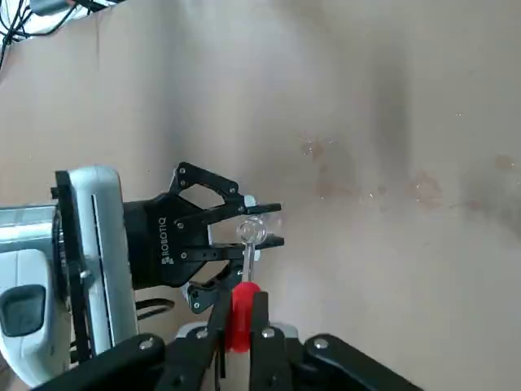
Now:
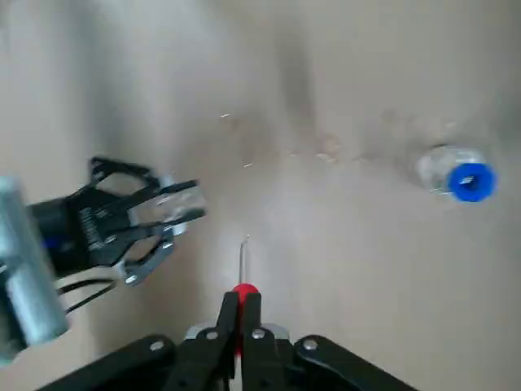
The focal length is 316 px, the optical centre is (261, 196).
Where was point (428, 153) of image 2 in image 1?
out of view
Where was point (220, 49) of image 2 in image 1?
[312, 73]
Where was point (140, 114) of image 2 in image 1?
[214, 130]
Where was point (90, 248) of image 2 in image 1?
[163, 261]
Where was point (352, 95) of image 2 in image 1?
[459, 135]
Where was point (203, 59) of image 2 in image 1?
[291, 81]
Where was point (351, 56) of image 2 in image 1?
[462, 93]
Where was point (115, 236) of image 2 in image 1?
[187, 253]
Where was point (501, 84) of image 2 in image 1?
out of view
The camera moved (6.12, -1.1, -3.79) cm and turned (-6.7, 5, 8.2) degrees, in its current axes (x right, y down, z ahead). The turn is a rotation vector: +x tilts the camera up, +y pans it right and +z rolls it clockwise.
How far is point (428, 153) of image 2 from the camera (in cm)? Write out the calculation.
In image 1: out of view, so can't triangulate
Depth ~ 37.2 cm
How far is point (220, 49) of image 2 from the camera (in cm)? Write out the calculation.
In image 1: (312, 73)
Lens distortion: small
With the camera's turn undone = (312, 73) rotated by (6.7, -5, -8.2) degrees = (265, 25)
Parallax in x = 265 - 220 = 45 px
Pixels from centre = 265 - 261 = 4 px
Depth = (focal length * move right - pixels from centre * move ahead) / parallax = (316 * 6.12 - 4 * (-3.79)) / 45 = (1933.92 - (-15.16)) / 45 = 1949.08 / 45 = 43.3 cm
